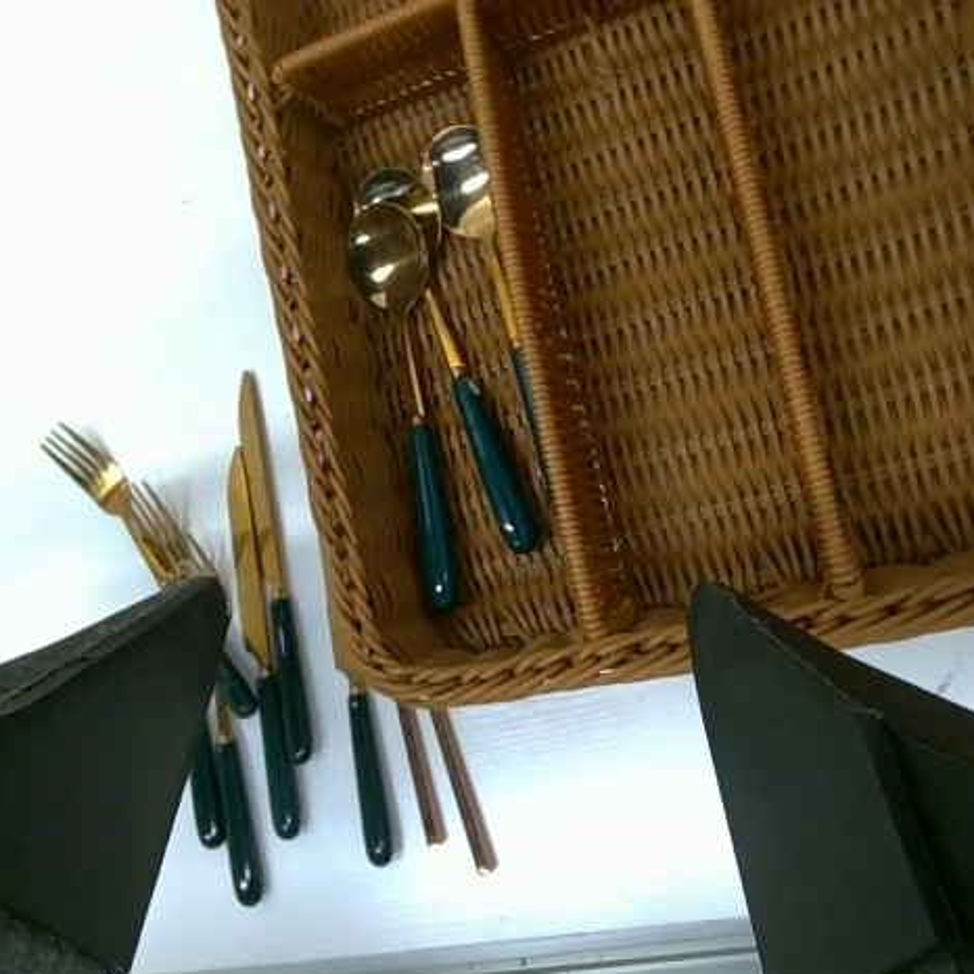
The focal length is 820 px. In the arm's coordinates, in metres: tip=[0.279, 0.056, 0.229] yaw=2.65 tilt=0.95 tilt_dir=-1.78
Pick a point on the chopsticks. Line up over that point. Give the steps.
Chopsticks: pixel (462, 791)
Where the gripper would land: (652, 552)
Gap right in the image ≈ -0.086 m
Gap up in the image ≈ -0.112 m
Image right, in the arm's axes = (cos(yaw), sin(yaw)) = (cos(2.65), sin(2.65)) = (-0.882, 0.472)
Image up, in the arm's axes = (-sin(yaw), cos(yaw)) = (-0.472, -0.882)
Move = gap right × image right + gap up × image up = -0.086 × (-0.882, 0.472) + (-0.112) × (-0.472, -0.882) = (0.129, 0.058) m
Target = tip + move = (0.279, 0.056) + (0.129, 0.058) = (0.408, 0.114) m
Length of the move = √(0.129² + 0.058²) = 0.141 m
Lined up before the move (within 0.02 m)? 0.141 ≥ 0.02, so no
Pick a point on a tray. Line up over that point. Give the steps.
Tray: pixel (968, 586)
Where the gripper would land: (652, 552)
Gap right in the image ≈ 0.108 m
Gap up in the image ≈ -0.007 m
Image right, in the arm's axes = (cos(yaw), sin(yaw)) = (cos(2.65), sin(2.65)) = (-0.882, 0.472)
Image up, in the arm's axes = (-sin(yaw), cos(yaw)) = (-0.472, -0.882)
Move = gap right × image right + gap up × image up = 0.108 × (-0.882, 0.472) + (-0.007) × (-0.472, -0.882) = (-0.092, 0.057) m
Target = tip + move = (0.279, 0.056) + (-0.092, 0.057) = (0.187, 0.113) m
Length of the move = √((-0.092)² + 0.057²) = 0.108 m
Lined up before the move (within 0.02 m)? 0.108 ≥ 0.02, so no
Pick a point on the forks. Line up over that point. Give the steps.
Forks: pixel (80, 456)
Where the gripper would land: (652, 552)
Gap right in the image ≈ -0.311 m
Gap up in the image ≈ 0.045 m
Image right, in the arm's axes = (cos(yaw), sin(yaw)) = (cos(2.65), sin(2.65)) = (-0.882, 0.472)
Image up, in the arm's axes = (-sin(yaw), cos(yaw)) = (-0.472, -0.882)
Move = gap right × image right + gap up × image up = -0.311 × (-0.882, 0.472) + 0.045 × (-0.472, -0.882) = (0.253, -0.186) m
Target = tip + move = (0.279, 0.056) + (0.253, -0.186) = (0.532, -0.130) m
Length of the move = √(0.253² + (-0.186)²) = 0.314 m
Lined up before the move (within 0.02 m)? 0.314 ≥ 0.02, so no
